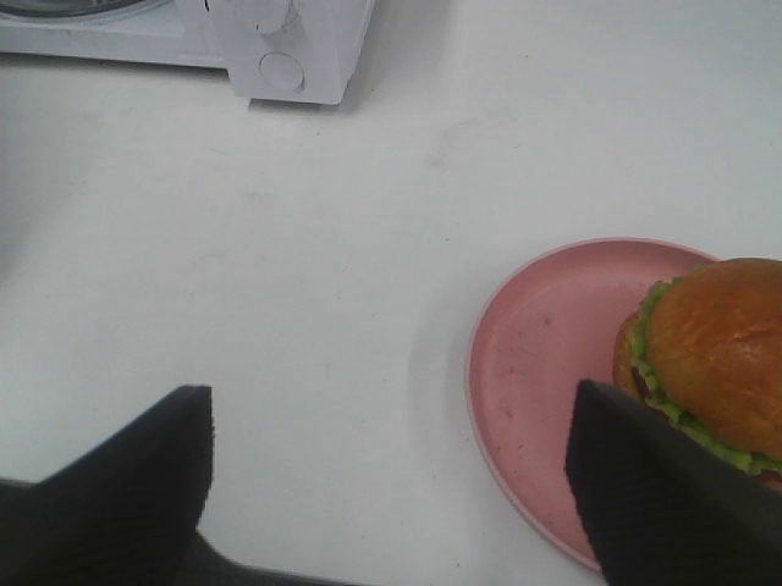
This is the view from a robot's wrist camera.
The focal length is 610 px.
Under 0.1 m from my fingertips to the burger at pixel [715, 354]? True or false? false
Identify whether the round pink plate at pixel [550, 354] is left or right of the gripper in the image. Right, no doubt.
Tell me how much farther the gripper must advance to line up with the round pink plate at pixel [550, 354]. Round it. About 23 cm along the axis.
